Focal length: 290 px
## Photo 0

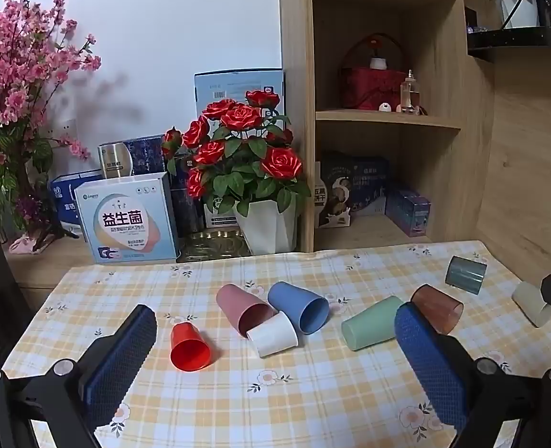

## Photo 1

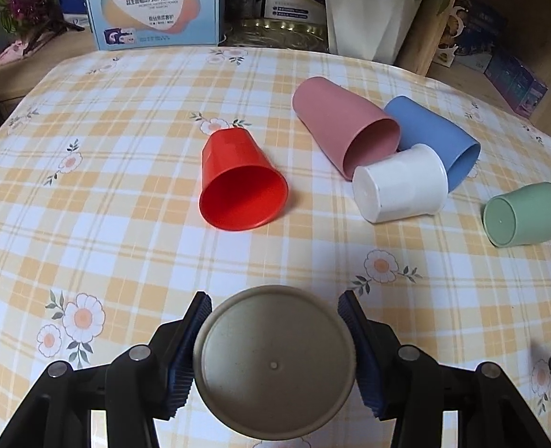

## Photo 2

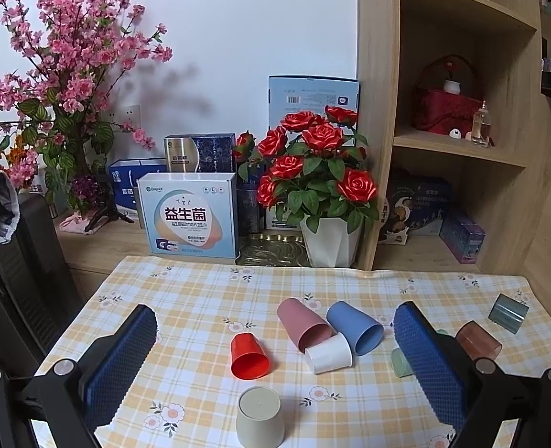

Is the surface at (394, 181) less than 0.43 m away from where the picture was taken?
no

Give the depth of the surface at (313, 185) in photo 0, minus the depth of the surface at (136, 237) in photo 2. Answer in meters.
-0.287 m

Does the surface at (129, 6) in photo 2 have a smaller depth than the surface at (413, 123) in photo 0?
no

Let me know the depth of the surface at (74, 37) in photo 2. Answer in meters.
0.654 m

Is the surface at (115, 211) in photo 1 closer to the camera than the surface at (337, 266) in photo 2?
yes

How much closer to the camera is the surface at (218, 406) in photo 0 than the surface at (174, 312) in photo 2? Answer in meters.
0.233 m

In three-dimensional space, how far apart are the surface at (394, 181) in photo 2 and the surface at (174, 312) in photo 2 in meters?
0.705 m

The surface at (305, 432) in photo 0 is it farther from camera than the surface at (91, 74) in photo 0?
no

